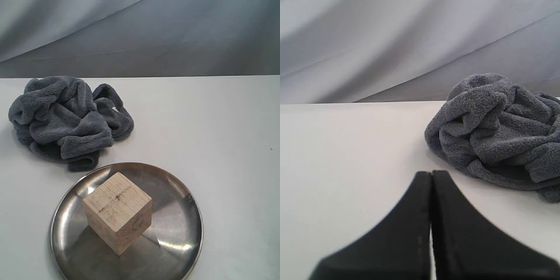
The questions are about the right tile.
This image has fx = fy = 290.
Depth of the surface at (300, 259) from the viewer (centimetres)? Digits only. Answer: 33.1
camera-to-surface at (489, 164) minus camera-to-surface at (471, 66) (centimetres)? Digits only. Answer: -67.0
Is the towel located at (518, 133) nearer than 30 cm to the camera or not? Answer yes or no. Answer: no
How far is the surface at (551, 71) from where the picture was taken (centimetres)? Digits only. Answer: 111.9
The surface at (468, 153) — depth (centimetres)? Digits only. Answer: 43.3
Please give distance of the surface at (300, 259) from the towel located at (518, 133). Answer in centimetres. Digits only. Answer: 32.7
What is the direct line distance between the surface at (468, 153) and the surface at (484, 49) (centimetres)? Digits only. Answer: 74.4
